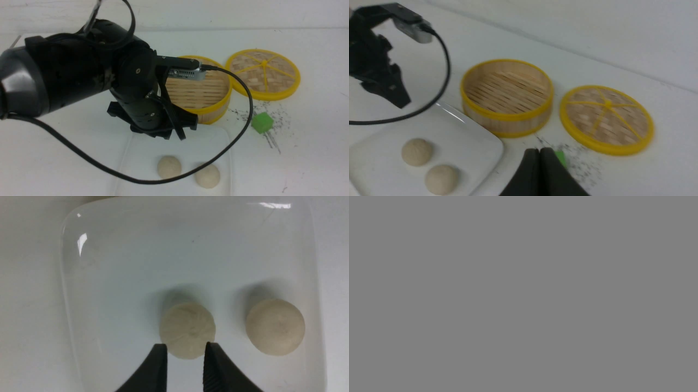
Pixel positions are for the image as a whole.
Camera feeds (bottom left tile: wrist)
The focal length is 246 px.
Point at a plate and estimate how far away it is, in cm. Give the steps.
Position in the image: (123, 277)
Edge pixels: (65, 294), (318, 294)
Span in the image = 318 - 65 = 253 px
True span ~ 26.1 cm
Depth = focal length * true span / span in the image = 246 * 26.1 / 253 = 25.4 cm
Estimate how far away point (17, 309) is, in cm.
24.3
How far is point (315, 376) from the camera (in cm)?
26.7
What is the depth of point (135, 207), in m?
0.233
